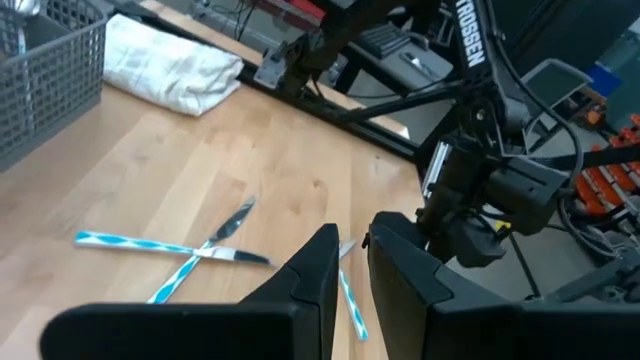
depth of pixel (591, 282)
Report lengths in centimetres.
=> roughly 165.5 cm
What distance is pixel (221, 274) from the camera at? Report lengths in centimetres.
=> roughly 39.3 cm
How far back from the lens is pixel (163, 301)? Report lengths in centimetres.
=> roughly 35.6 cm
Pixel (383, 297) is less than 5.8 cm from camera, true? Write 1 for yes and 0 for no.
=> 0
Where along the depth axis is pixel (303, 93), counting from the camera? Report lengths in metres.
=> roughly 0.750 m
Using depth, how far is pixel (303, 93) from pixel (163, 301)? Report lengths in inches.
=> roughly 21.1 in
